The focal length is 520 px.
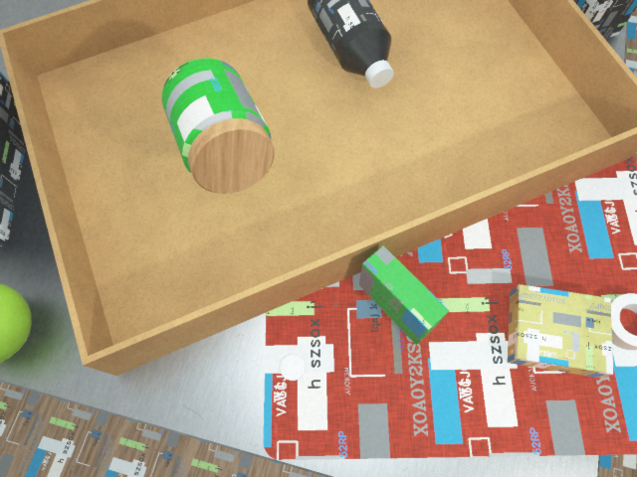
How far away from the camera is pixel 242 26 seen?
2.193ft

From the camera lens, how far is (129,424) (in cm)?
121.3

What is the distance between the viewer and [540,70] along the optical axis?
24.86 inches

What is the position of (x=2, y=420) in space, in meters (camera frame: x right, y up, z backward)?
(-0.741, -0.428, -1.223)

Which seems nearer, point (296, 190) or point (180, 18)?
point (296, 190)

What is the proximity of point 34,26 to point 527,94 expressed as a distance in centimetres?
57.3

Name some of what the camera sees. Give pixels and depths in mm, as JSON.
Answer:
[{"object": "bottle", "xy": [355, 37], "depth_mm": 578}, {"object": "jar", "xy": [217, 126], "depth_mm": 438}, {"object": "box", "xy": [560, 331], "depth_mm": 489}]

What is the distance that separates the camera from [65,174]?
595mm

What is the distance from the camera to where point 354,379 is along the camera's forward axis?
1.662 ft

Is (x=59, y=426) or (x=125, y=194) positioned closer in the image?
(x=125, y=194)

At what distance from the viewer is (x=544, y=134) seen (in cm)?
59.8

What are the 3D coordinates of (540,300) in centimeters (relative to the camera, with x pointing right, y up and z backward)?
(21.3, -6.0, -50.0)

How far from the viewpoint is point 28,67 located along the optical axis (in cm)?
62.6

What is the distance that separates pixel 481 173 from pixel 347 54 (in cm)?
20.1

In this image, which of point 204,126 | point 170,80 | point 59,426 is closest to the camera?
point 204,126

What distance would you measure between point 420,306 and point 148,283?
0.921 feet

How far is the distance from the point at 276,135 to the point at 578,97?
359mm

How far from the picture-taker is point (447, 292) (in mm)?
536
